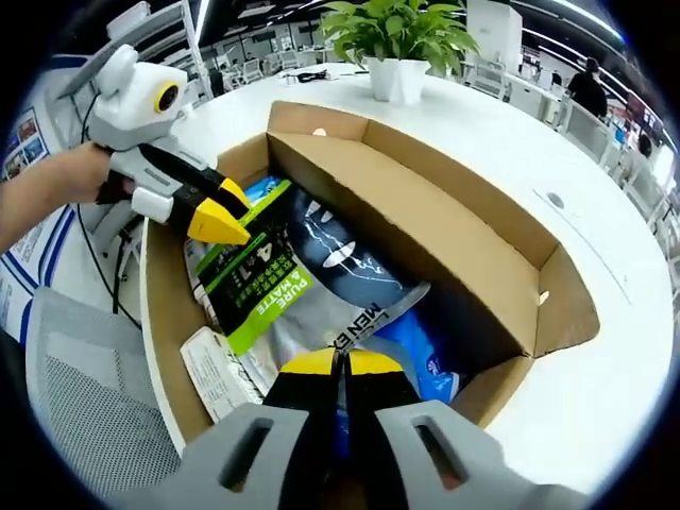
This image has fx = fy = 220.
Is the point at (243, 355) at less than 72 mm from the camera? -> No.
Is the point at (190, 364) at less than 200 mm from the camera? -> Yes.
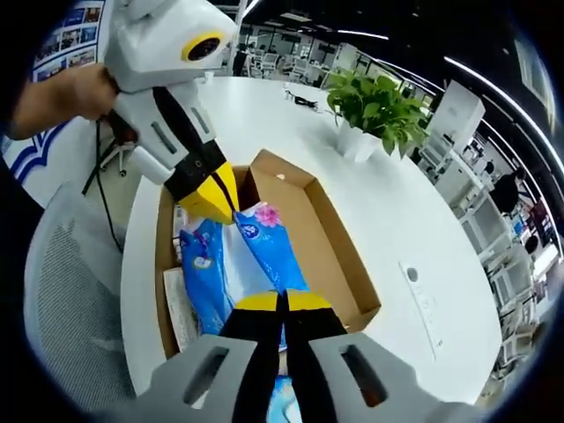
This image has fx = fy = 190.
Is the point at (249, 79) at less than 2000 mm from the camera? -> Yes.
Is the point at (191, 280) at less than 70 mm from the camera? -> No.
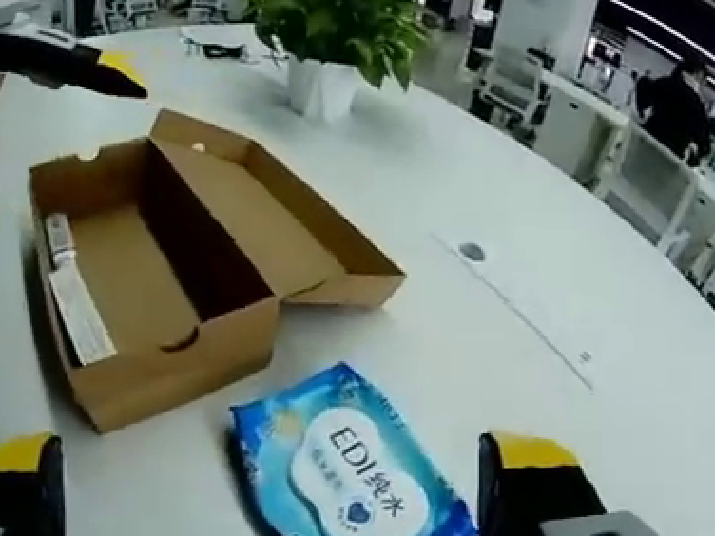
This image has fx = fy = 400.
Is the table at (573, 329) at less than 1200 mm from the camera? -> Yes.
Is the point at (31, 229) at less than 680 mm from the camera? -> Yes.
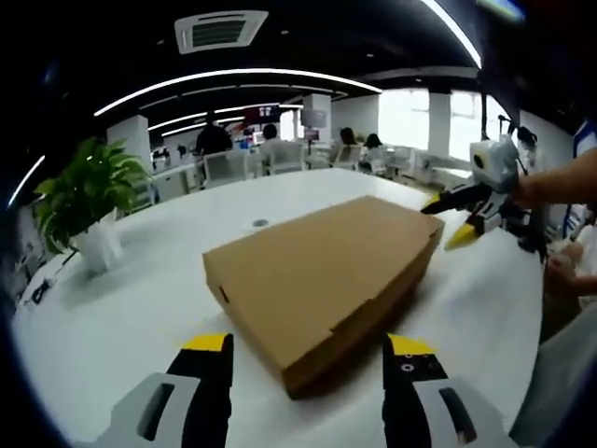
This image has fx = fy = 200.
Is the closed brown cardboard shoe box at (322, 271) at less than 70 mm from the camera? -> No.
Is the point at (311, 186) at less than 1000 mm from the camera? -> Yes.
